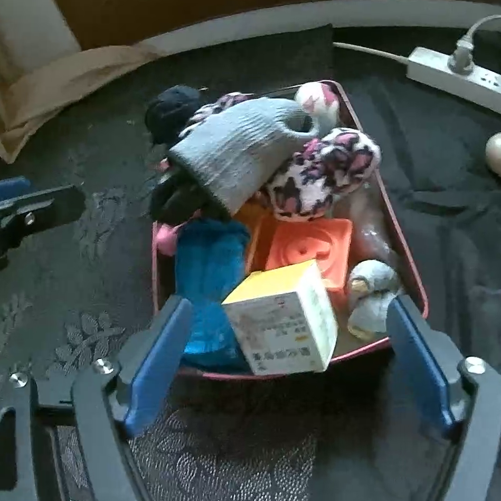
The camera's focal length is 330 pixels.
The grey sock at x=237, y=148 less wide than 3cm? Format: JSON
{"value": false}
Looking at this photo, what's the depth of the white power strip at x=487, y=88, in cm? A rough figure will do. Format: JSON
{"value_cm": 31}
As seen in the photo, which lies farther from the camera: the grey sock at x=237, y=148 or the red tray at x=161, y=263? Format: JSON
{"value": "red tray"}
